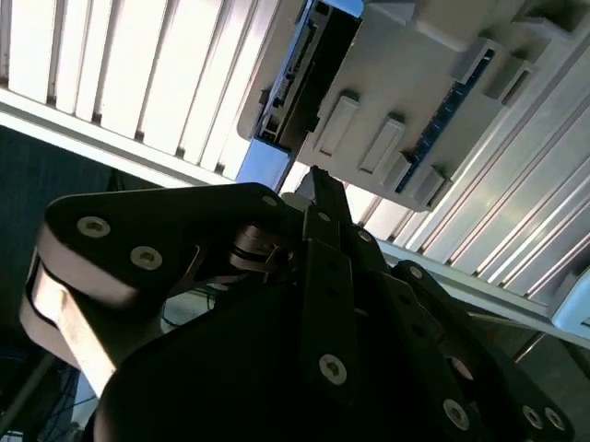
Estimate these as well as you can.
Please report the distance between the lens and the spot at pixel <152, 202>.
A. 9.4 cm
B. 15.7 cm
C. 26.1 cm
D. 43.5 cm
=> A
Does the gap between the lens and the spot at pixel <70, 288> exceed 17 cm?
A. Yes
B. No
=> B
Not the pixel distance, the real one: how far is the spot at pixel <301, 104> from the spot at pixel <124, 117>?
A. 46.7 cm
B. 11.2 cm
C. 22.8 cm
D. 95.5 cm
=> C
